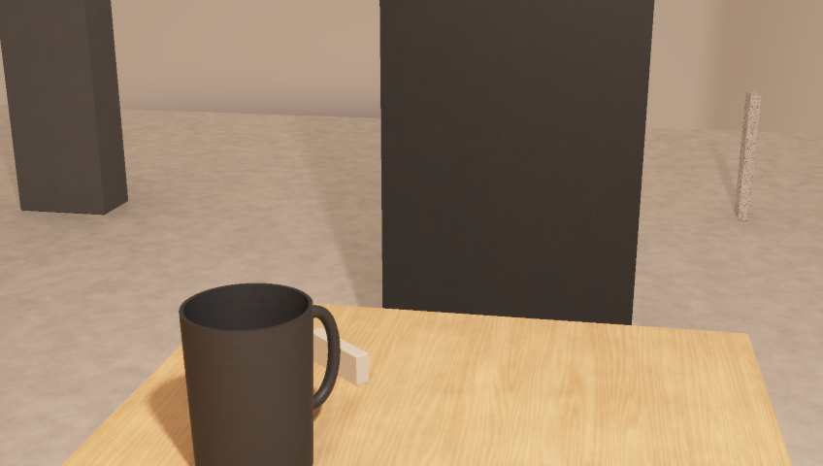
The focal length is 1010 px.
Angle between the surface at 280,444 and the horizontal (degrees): 88
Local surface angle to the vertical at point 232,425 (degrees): 2
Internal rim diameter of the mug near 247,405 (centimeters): 8.8
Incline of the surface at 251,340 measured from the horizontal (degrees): 89
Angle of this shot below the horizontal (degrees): 17
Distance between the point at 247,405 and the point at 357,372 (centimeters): 19.8
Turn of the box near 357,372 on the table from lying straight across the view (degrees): 51
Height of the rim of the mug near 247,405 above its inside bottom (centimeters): 12.5
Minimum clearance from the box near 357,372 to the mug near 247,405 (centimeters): 7.5
